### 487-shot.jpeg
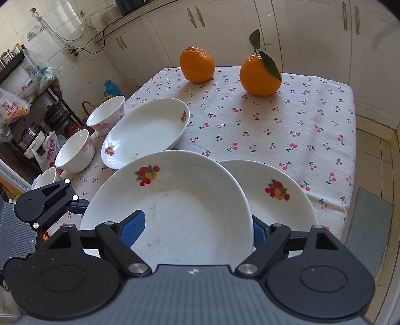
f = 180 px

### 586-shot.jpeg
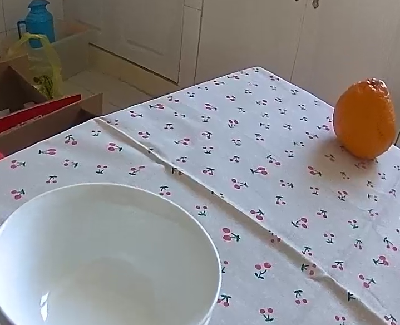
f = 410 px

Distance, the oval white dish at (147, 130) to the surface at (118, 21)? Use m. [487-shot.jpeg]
~1.401 metres

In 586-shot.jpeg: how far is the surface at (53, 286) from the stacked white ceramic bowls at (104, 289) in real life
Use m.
roughly 0.028 metres

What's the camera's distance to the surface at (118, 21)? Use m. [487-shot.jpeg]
I'd say 1.038 metres.

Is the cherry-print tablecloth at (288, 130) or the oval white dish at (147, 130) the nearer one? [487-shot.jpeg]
That's the cherry-print tablecloth.

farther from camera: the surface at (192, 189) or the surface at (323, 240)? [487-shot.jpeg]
The surface at (192, 189) is deeper.

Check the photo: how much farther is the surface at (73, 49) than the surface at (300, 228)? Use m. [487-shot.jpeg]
1.042 metres more distance.

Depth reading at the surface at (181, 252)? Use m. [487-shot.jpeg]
0.143 metres.

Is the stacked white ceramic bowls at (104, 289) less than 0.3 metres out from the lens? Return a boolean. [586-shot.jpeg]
True

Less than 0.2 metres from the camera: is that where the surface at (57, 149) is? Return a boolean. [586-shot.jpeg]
False

